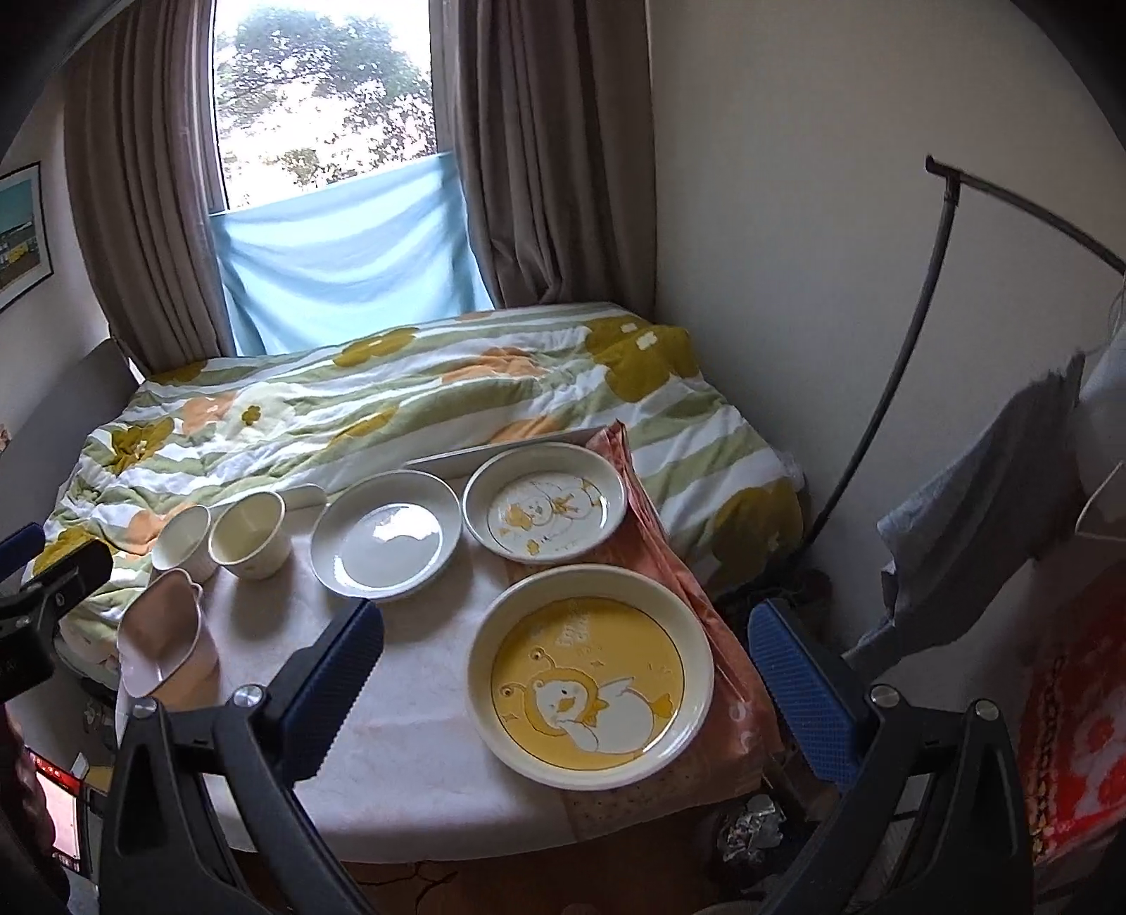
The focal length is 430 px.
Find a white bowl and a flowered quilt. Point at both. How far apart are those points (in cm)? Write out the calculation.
White bowl: pixel (537, 503), depth ≈ 47.9 cm
Flowered quilt: pixel (212, 430), depth ≈ 92.4 cm
Offset across the image ≈ 98.8 cm
Depth offset = 92.4 − 47.9 = 44.5 cm
Distance = √(offset across the image² + depth offset²) = √(98.8² + 44.5²) = 108.4 cm
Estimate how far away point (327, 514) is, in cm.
44.3
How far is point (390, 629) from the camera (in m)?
0.368
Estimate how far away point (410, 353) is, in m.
1.107
